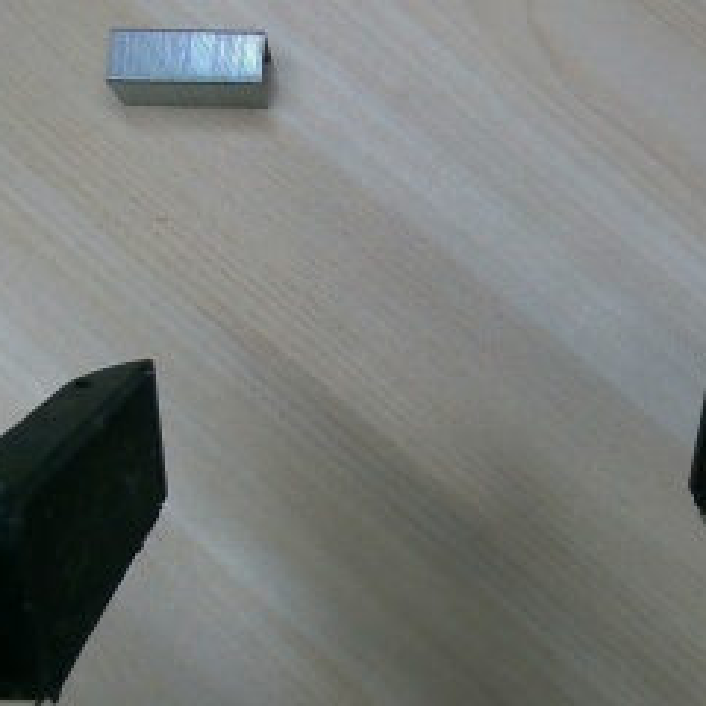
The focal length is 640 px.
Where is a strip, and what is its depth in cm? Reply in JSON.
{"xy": [189, 69], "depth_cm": 13.6}
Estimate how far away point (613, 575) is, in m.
0.129
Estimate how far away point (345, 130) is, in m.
0.145
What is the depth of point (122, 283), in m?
0.140
